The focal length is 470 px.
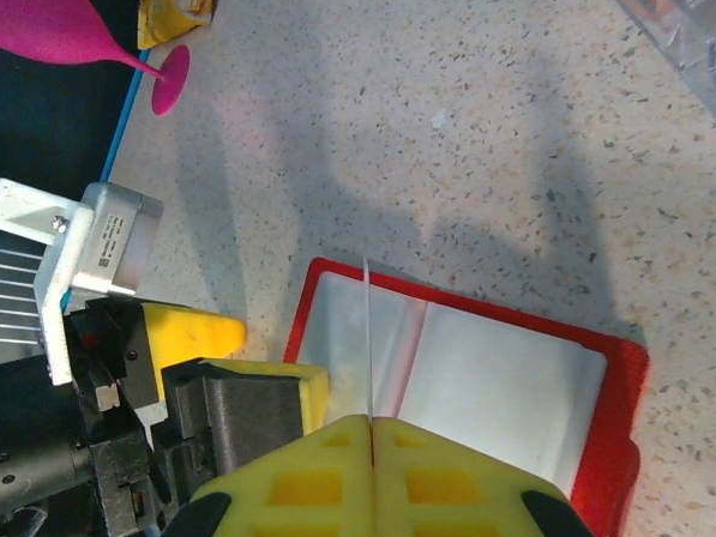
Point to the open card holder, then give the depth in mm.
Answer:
(624, 391), 146 mm

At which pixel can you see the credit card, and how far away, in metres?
[368,323], 0.211 metres

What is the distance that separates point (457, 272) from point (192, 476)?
0.421 feet

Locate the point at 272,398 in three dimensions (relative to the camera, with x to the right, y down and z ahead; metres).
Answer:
(-0.032, 0.048, 0.175)

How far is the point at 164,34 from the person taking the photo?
484mm

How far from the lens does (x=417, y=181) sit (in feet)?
0.738

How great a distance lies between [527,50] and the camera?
198 mm

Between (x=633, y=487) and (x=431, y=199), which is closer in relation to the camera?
(x=633, y=487)

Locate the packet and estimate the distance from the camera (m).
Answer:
[174,2], 0.451 m

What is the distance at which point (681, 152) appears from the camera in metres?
0.150

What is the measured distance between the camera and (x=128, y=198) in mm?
176

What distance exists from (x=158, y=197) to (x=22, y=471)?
0.305m

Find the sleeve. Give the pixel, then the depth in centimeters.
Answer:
(690, 30), 15.6 centimeters

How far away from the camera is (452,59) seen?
8.90 inches

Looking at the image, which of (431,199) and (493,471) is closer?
(493,471)

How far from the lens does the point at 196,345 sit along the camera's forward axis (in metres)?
0.277

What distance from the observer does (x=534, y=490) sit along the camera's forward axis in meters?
0.063

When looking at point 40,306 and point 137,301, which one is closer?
point 40,306

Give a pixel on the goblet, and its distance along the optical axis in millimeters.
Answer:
(66,18), 391 millimeters

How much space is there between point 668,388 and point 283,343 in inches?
7.42

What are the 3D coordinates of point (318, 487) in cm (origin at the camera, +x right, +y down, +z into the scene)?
(-0.6, 3.4, 7.2)

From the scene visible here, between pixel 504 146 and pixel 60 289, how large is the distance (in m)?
0.180
